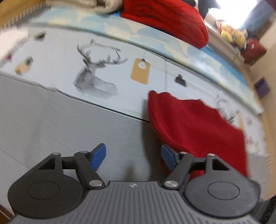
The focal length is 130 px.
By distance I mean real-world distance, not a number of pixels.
Between the spot at pixel column 134, row 83 and the spot at pixel column 25, row 117, the distance is 32.9 cm.
Measured from the camera, the pale printed bed sheet at column 110, row 65 is 39.0 cm away.
Checking the folded red knit at column 165, row 19 against the spot at pixel column 48, row 34, the farther from the camera turns out to be the folded red knit at column 165, row 19.
Depth-wise, the spot at pixel column 124, row 31 exceeds the spot at pixel column 145, row 159 by 22.3 cm.
